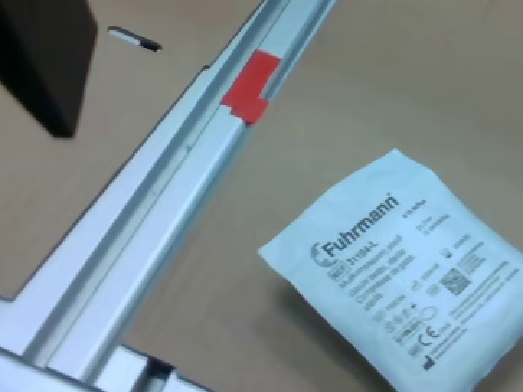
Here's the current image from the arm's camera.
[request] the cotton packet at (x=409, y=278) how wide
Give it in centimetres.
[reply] 8.6 cm
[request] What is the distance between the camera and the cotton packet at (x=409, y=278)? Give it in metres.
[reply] 0.315 m
